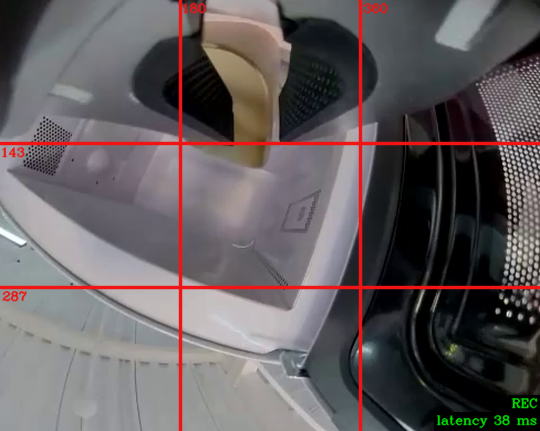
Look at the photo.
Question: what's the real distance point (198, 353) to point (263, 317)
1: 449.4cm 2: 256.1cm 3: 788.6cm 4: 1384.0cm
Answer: 2: 256.1cm

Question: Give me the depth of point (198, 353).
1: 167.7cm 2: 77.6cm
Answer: 1: 167.7cm

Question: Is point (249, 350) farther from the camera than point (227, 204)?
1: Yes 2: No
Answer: 2: No

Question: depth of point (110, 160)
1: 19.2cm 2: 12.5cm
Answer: 1: 19.2cm

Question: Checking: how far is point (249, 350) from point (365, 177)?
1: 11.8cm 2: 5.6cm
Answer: 1: 11.8cm

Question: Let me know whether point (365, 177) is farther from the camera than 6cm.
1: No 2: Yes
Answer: 2: Yes

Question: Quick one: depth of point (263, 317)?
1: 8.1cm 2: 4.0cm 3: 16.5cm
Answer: 1: 8.1cm

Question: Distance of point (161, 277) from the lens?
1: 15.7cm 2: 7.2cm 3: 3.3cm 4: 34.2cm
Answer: 2: 7.2cm

